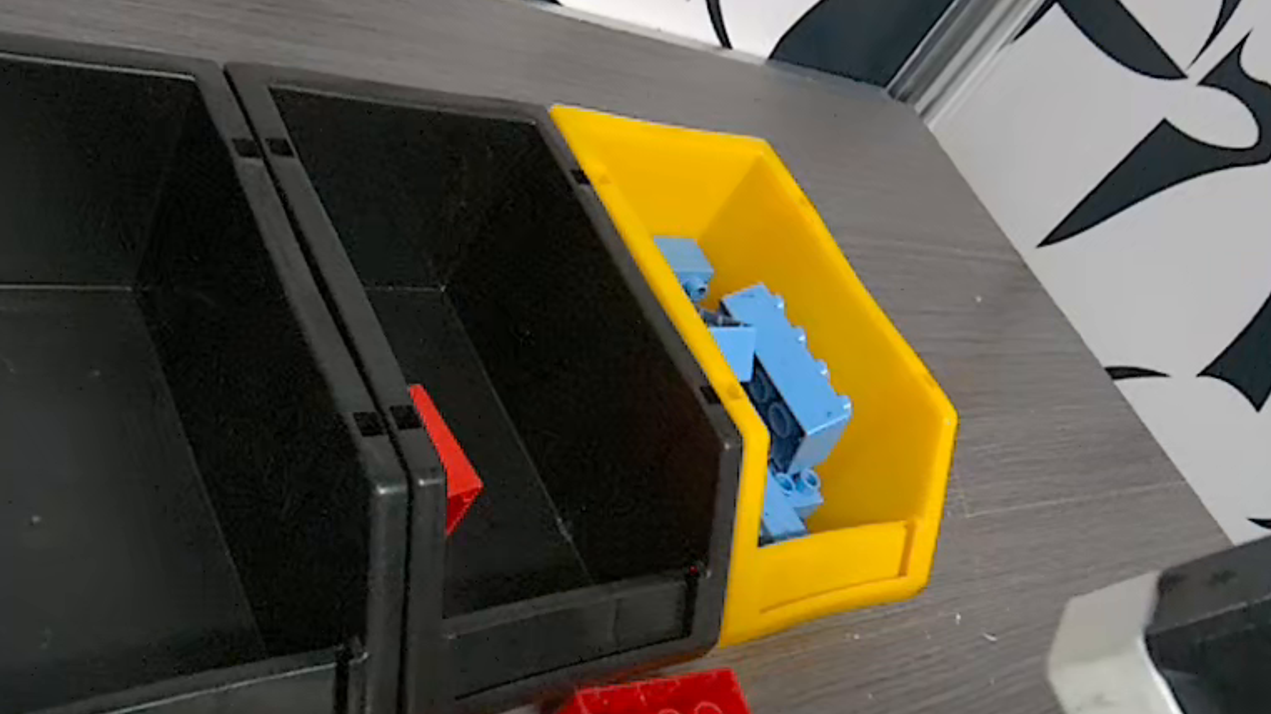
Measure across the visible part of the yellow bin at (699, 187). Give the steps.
Real size ≈ 18.9 cm
Edges: (713, 132), (863, 606)
Size in pixels = √((863 - 713)² + (606 - 132)²) = 497 px
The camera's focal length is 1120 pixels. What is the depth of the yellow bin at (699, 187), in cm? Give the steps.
Depth = focal length × real size / size in pixels = 1120 × 18.9 / 497 = 42.6 cm
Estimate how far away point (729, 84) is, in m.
0.73
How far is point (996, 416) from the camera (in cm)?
62.6
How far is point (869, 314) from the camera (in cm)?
42.6
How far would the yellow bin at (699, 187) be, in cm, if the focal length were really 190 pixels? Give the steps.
Depth = focal length × real size / size in pixels = 190 × 18.9 / 497 = 7.2 cm
